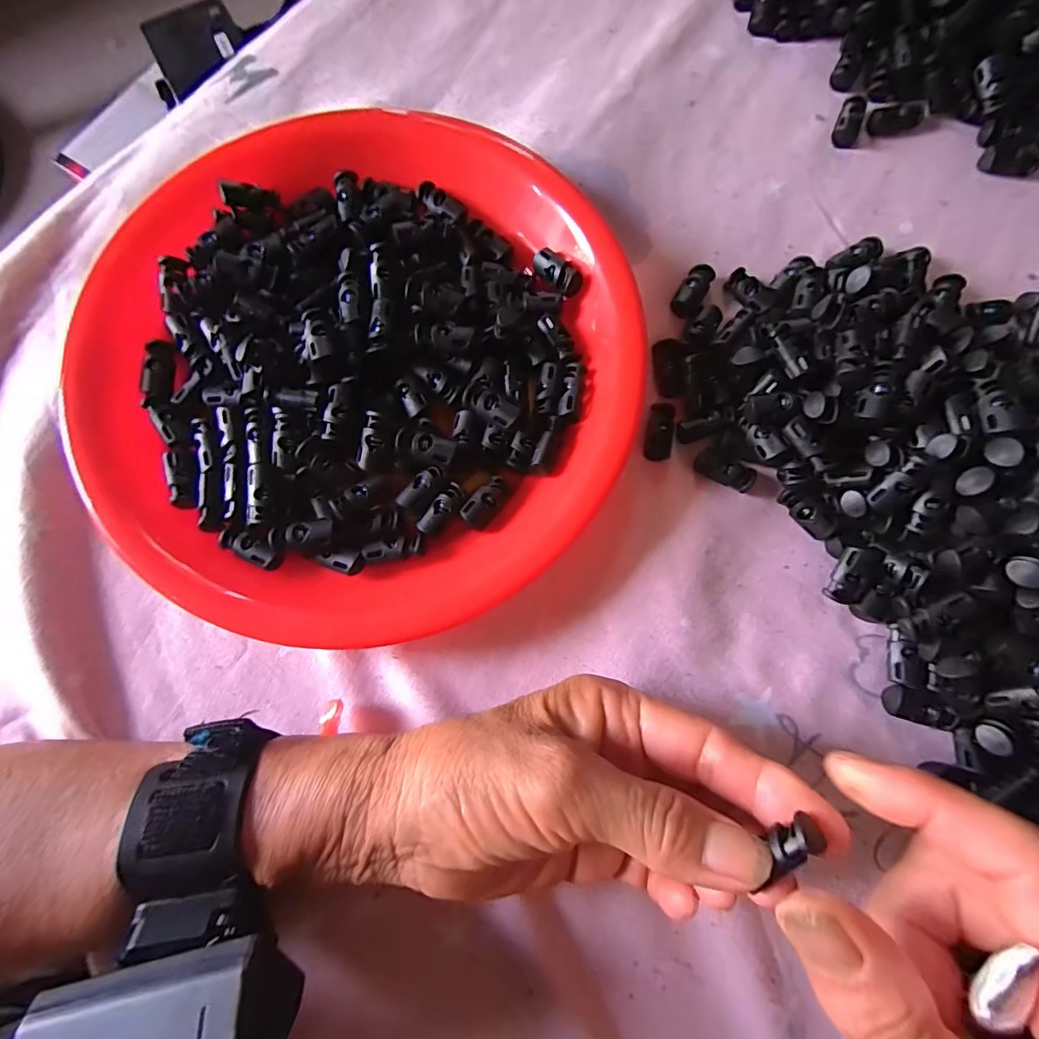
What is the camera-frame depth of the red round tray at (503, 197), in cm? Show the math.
Opposite edges: (61, 379), (646, 379)
True size across the line of sight ≈ 28.2 cm
Size in the image = 646 − 61 = 585 px
Focal length ≈ 490 px
Depth = focal length × true size ÷ size in the image = 490 × 28.2 ÷ 585 = 23.6 cm
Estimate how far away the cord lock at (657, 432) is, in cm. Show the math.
Opposite edges: (664, 402), (655, 462)
True size across the line of sight ≈ 3.0 cm
Size in the image = √((664 − 655)² + (462 − 402)²) = 61 px
Depth = focal length × true size ÷ size in the image = 490 × 3.0 ÷ 61 = 24.1 cm
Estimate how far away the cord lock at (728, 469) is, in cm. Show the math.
Opposite edges: (696, 455), (755, 483)
True size across the line of sight ≈ 3.1 cm
Size in the image = √((755 − 696)² + (483 − 455)²) = 65 px
Depth = focal length × true size ÷ size in the image = 490 × 3.1 ÷ 65 = 23.4 cm
